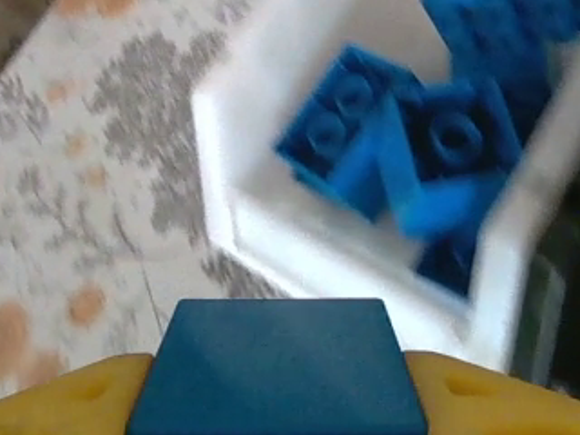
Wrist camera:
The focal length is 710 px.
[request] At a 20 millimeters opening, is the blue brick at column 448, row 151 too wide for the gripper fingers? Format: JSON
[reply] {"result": true}
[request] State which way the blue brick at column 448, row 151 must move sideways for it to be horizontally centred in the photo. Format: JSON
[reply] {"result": "left"}
